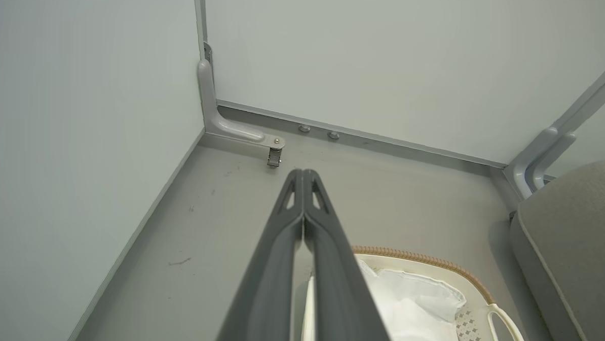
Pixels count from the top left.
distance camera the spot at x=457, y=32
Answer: 52.9 cm
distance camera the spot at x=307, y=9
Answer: 52.3 cm
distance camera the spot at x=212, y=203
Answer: 57.6 cm
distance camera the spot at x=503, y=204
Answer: 76.9 cm
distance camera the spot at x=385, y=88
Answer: 64.1 cm
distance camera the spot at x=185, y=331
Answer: 40.8 cm
